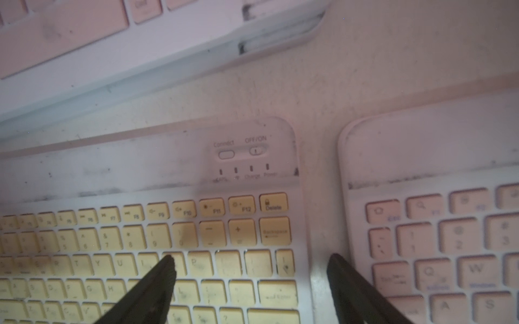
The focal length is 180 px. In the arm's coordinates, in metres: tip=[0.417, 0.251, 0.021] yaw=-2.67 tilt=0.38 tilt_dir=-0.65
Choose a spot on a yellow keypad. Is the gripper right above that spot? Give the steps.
Yellow keypad: at (211, 206)
Going straight down, the gripper lands at: (254, 256)
Gap right in the image ≈ -0.024 m
Gap up in the image ≈ 0.026 m
Image right, in the arm's axes = (cos(yaw), sin(yaw)) = (cos(-2.67), sin(-2.67)) = (-0.891, -0.454)
Image up, in the arm's axes = (-sin(yaw), cos(yaw)) = (0.454, -0.891)
Move = gap right × image right + gap up × image up = -0.024 × (-0.891, -0.454) + 0.026 × (0.454, -0.891) = (0.033, -0.012) m
Target = tip + move = (0.417, 0.251) + (0.033, -0.012) = (0.450, 0.239) m
Length of the move = √(0.033² + (-0.012)²) = 0.035 m
Lined up (within 0.02 m)? 0.035 ≥ 0.02, so no
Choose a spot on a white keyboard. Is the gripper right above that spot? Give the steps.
White keyboard: at (110, 201)
Going straight down, the gripper lands at: (254, 256)
Gap right in the image ≈ -0.091 m
Gap up in the image ≈ 0.024 m
Image right, in the arm's axes = (cos(yaw), sin(yaw)) = (cos(-2.67), sin(-2.67)) = (-0.891, -0.454)
Image up, in the arm's axes = (-sin(yaw), cos(yaw)) = (0.454, -0.891)
Move = gap right × image right + gap up × image up = -0.091 × (-0.891, -0.454) + 0.024 × (0.454, -0.891) = (0.092, 0.020) m
Target = tip + move = (0.417, 0.251) + (0.092, 0.020) = (0.509, 0.271) m
Length of the move = √(0.092² + 0.020²) = 0.094 m
Lined up (within 0.02 m)? 0.094 ≥ 0.02, so no
